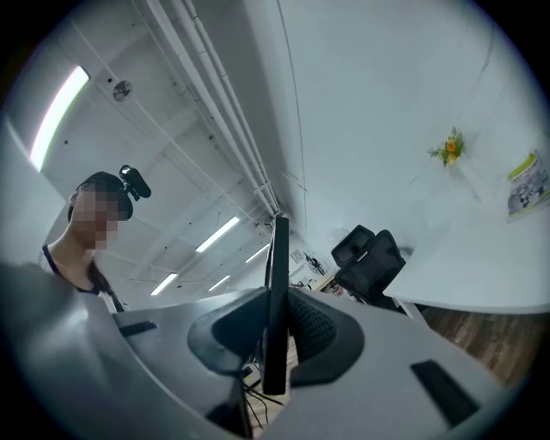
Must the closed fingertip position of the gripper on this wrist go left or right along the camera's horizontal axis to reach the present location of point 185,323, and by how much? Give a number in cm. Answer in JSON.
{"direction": "left", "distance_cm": 3.5}

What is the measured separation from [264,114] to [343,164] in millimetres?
395

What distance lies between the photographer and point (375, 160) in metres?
0.317

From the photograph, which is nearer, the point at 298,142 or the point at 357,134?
the point at 357,134

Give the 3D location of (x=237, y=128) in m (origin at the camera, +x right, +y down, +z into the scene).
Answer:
(-0.220, -0.549, 0.655)

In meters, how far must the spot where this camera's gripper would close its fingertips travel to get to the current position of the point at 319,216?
0.773

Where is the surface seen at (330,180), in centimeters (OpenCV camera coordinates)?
(24.3, -17.6, 52.7)

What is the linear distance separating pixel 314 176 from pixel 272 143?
26.8cm

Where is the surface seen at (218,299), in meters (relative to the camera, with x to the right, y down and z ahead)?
(-0.038, 0.053, 0.075)

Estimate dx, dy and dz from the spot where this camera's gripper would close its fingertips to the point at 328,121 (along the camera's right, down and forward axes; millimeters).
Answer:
(174, -361, 219)

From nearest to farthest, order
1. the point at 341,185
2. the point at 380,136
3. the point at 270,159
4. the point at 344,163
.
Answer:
the point at 380,136 < the point at 344,163 < the point at 341,185 < the point at 270,159

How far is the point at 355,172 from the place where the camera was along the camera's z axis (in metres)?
0.406

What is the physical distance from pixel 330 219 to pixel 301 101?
0.627 m

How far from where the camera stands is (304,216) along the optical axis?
3.228 ft

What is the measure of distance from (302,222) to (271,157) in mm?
595

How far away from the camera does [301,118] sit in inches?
14.87

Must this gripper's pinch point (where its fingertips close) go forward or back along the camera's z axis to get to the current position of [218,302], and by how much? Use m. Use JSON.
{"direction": "back", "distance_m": 0.036}

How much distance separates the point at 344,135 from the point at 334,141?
0.140 ft

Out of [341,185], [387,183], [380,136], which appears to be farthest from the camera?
[341,185]

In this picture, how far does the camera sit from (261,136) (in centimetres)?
59.8

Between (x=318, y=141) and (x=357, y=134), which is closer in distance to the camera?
(x=357, y=134)

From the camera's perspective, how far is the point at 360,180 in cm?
41.3

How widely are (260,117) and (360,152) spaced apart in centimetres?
44.7

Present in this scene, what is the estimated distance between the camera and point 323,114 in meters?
0.318

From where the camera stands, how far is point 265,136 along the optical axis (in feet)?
1.908

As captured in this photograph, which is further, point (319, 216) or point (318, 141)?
point (319, 216)

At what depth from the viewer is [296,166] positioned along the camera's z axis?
23.84 inches
